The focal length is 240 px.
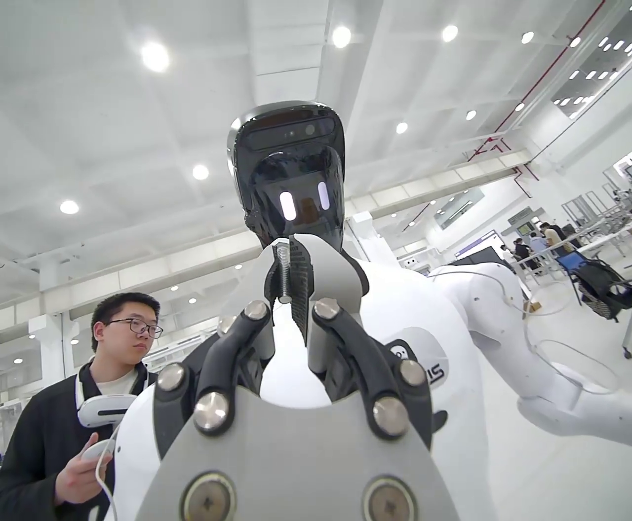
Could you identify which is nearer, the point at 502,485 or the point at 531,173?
the point at 502,485

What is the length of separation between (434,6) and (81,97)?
515.1 centimetres

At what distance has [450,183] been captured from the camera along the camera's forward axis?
245.85 inches

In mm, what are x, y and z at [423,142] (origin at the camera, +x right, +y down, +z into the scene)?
(2952, -2734, 5648)

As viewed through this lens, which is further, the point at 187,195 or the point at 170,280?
the point at 170,280

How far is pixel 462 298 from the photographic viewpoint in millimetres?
354

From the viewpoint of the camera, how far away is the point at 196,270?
5.477 m

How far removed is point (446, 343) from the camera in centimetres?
24.9

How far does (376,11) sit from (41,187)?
572.0cm

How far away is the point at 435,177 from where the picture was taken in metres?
6.440

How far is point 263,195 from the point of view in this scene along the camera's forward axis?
0.976 ft

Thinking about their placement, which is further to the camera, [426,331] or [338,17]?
[338,17]

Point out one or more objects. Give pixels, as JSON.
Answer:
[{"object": "threaded bolt", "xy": [283, 275]}]

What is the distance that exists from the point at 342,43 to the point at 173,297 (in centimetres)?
634.4

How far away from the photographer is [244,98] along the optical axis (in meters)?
3.531

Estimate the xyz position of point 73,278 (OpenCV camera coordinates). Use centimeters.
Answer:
(-496.3, 55.0, 492.0)

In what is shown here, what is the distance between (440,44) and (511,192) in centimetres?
469.2

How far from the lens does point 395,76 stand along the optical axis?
4.002 meters
